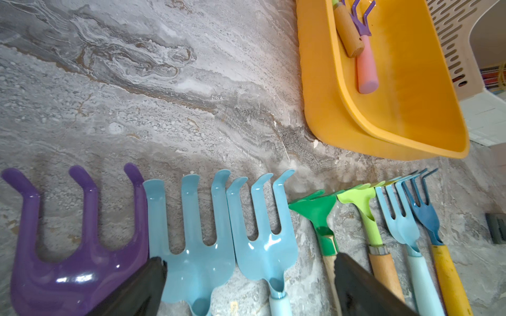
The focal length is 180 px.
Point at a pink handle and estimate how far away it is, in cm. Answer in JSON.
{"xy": [366, 65], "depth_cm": 27.0}
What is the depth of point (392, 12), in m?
0.332
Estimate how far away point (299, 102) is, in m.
0.233
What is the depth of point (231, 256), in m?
0.151
